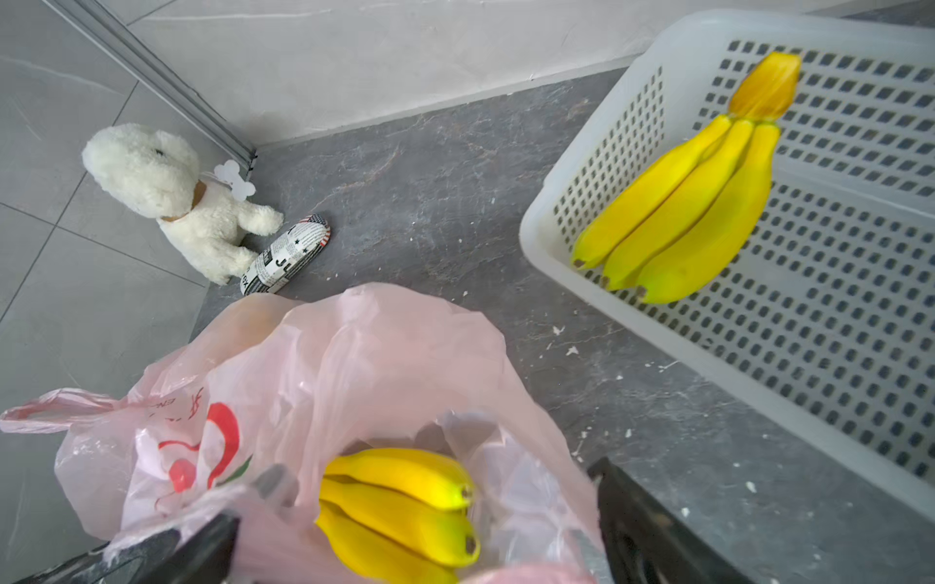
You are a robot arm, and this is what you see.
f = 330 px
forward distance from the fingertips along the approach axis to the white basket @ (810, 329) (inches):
6.6
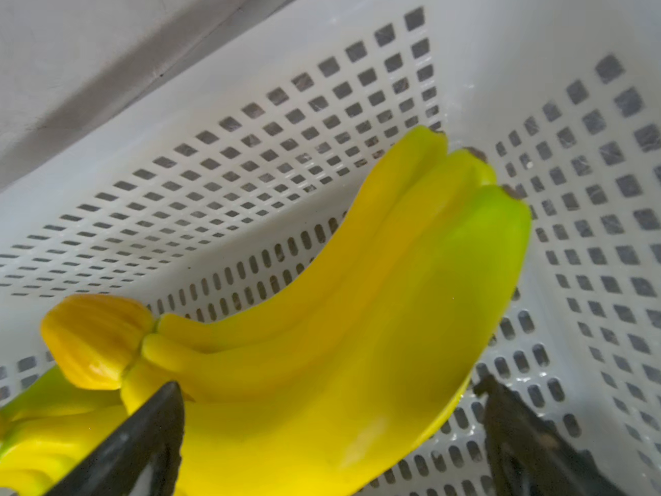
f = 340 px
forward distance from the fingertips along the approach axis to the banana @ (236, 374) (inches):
1.1
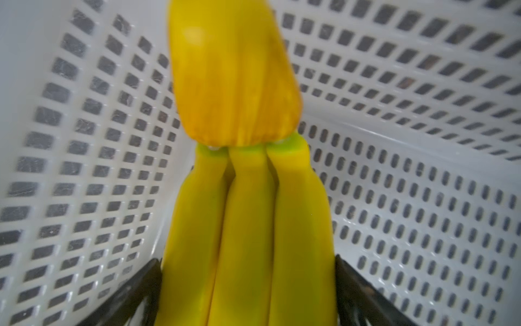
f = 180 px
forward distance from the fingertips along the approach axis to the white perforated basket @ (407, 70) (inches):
1.7
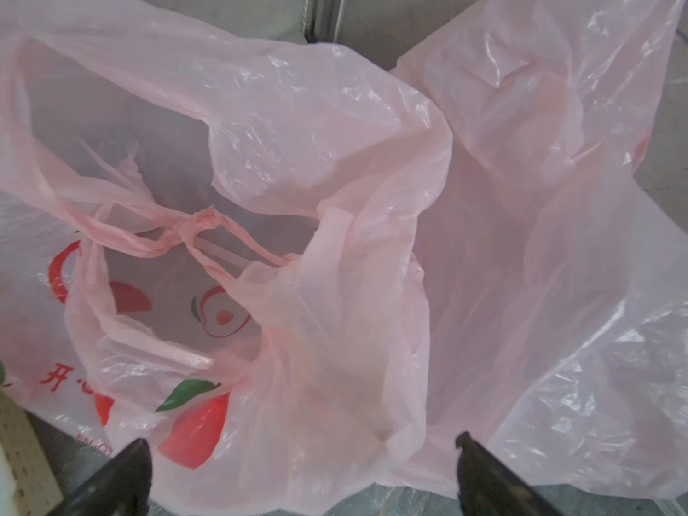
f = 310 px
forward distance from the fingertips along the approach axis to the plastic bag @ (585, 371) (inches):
2.5
